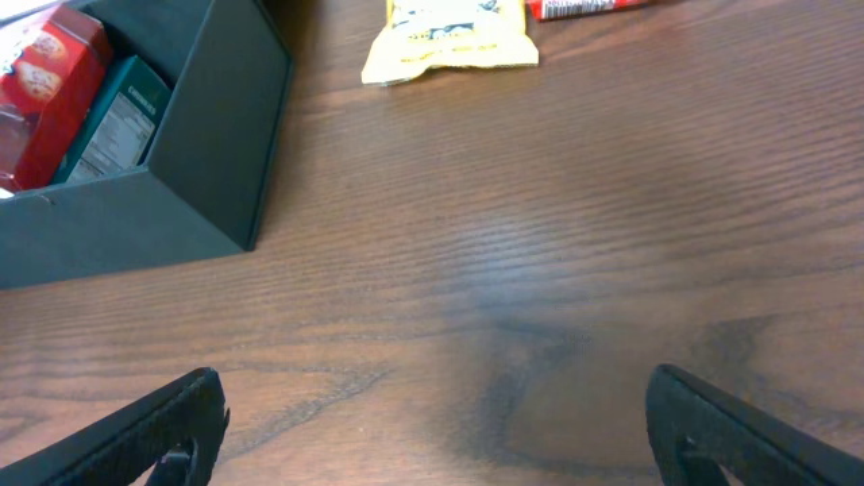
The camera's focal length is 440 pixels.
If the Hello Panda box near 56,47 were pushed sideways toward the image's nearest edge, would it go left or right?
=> left
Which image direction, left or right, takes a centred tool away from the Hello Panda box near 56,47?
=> right
